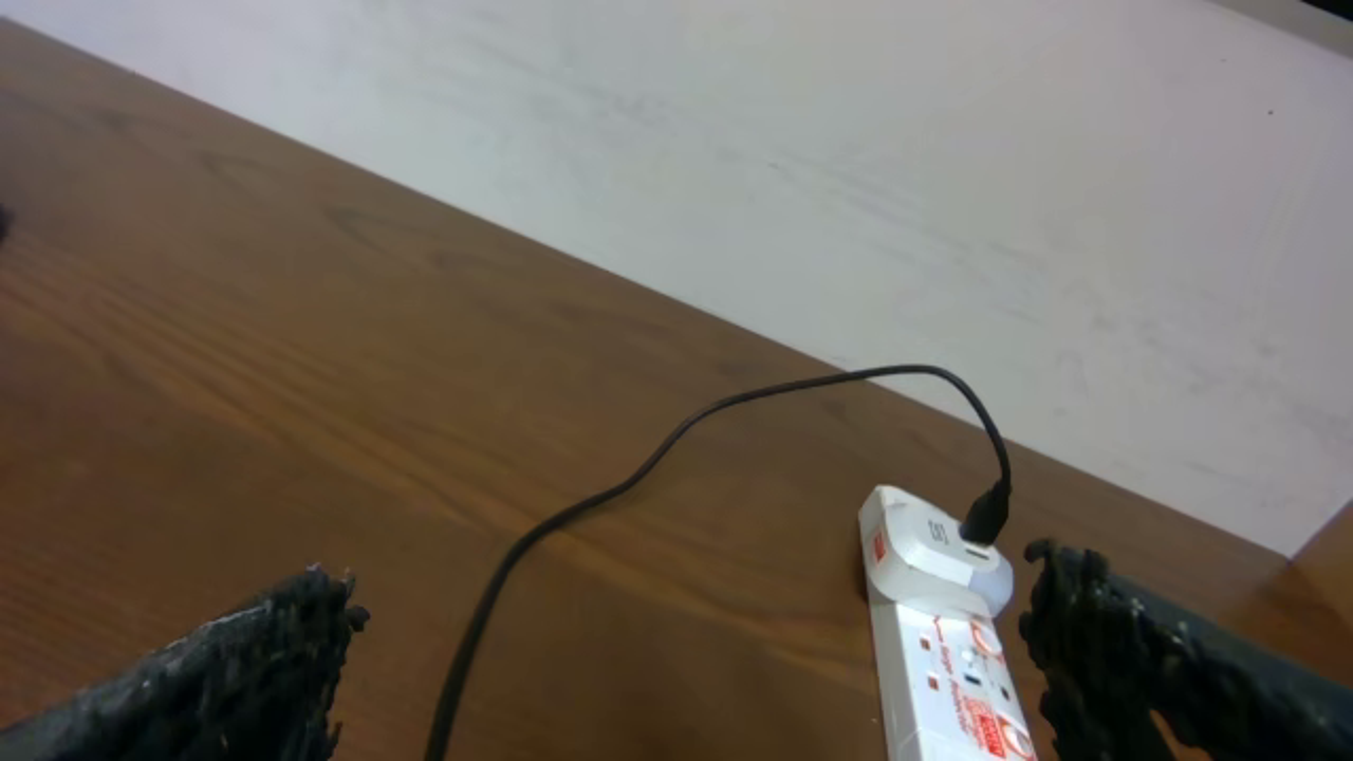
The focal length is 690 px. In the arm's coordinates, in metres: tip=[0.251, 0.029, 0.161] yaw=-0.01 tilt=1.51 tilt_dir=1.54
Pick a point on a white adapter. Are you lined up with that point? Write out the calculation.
White adapter: at (929, 544)
Spot straight below the gripper: below the picture
Offset right in the picture ~ 0.167 m
Offset up in the picture ~ 0.191 m
Picture right, in the arm's axes = (cos(yaw), sin(yaw)) = (cos(-0.01), sin(-0.01)) = (1.000, -0.010)
Picture up, in the arm's axes = (-sin(yaw), cos(yaw)) = (0.010, 1.000)
Move = offset right * picture right + offset up * picture up = 0.167 * (1.000, -0.010) + 0.191 * (0.010, 1.000) = (0.169, 0.189) m
New position = tip + move = (0.251, 0.029) + (0.169, 0.189) = (0.420, 0.218) m
Distance to move = sqrt(0.169**2 + 0.189**2) = 0.254 m
Lined up (within 0.02 m)? 0.254 >= 0.02, so no
